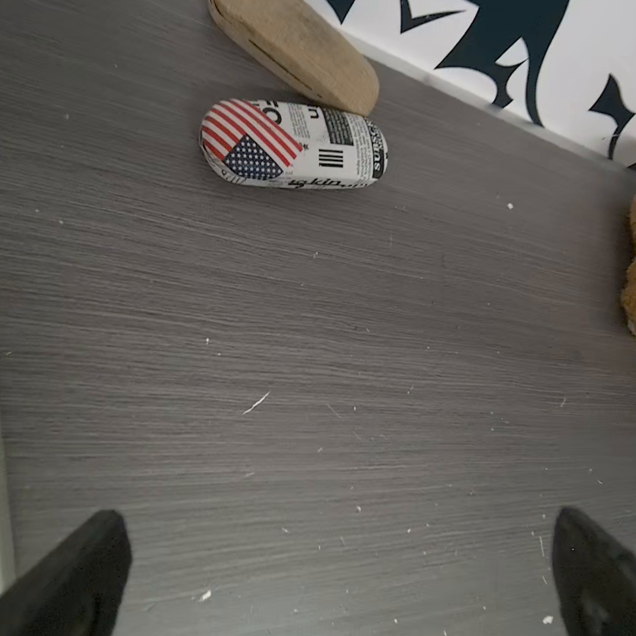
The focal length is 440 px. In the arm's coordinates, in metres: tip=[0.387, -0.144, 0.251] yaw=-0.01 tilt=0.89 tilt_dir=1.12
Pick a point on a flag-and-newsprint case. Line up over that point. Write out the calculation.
Flag-and-newsprint case: at (294, 145)
Where the gripper would land: (166, 473)
Offset right in the image ≈ 0.064 m
Offset up in the image ≈ 0.223 m
Image right, in the arm's axes = (cos(yaw), sin(yaw)) = (cos(-0.01), sin(-0.01)) = (1.000, -0.010)
Image up, in the arm's axes = (-sin(yaw), cos(yaw)) = (0.010, 1.000)
Move = offset right × image right + offset up × image up = 0.064 × (1.000, -0.010) + 0.223 × (0.010, 1.000) = (0.066, 0.222) m
New position = tip + move = (0.387, -0.144) + (0.066, 0.222) = (0.453, 0.078) m
Distance to move = √(0.066² + 0.222²) = 0.232 m
Lined up before moving (within 0.02 m)? 0.232 ≥ 0.02, so no
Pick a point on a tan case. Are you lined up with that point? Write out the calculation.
Tan case: at (291, 37)
Where the gripper would land: (166, 473)
Offset right in the image ≈ 0.059 m
Offset up in the image ≈ 0.319 m
Image right, in the arm's axes = (cos(yaw), sin(yaw)) = (cos(-0.01), sin(-0.01)) = (1.000, -0.010)
Image up, in the arm's axes = (-sin(yaw), cos(yaw)) = (0.010, 1.000)
Move = offset right × image right + offset up × image up = 0.059 × (1.000, -0.010) + 0.319 × (0.010, 1.000) = (0.062, 0.318) m
New position = tip + move = (0.387, -0.144) + (0.062, 0.318) = (0.449, 0.174) m
Distance to move = √(0.062² + 0.318²) = 0.324 m
Lined up (within 0.02 m)? 0.324 ≥ 0.02, so no
